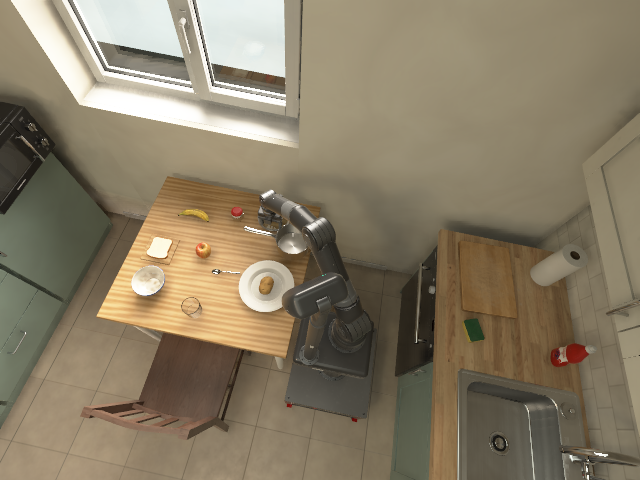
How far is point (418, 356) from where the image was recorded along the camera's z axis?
1.824m

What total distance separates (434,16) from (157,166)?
5.426 ft

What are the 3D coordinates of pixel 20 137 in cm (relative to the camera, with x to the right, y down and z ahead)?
(-136.7, -46.8, 160.7)

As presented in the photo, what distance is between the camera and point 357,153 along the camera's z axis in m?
1.654

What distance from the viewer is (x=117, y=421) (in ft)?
4.243

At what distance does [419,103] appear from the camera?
1.354 meters

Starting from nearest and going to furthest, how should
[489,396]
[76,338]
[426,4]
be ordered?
1. [426,4]
2. [489,396]
3. [76,338]

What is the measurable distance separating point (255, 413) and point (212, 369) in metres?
0.532

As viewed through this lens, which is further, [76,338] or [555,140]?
[76,338]

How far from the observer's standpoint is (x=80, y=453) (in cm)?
199.6

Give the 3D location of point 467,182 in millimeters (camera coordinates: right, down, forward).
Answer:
(704, -275, 1682)

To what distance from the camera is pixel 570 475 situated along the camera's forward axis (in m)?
1.324

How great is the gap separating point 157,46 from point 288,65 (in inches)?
145.82

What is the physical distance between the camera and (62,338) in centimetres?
227.4

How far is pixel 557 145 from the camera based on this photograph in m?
1.400

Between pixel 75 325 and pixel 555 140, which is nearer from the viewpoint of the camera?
pixel 555 140

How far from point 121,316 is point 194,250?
44.5 cm

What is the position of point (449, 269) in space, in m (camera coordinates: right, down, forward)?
(0.622, 0.142, 1.692)

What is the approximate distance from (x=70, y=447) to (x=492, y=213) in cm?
267.9

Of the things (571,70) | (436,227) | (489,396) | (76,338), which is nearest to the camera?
(571,70)

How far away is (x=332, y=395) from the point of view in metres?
1.957

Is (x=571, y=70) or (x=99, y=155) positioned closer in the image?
(x=571, y=70)

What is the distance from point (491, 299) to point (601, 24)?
107.5 centimetres
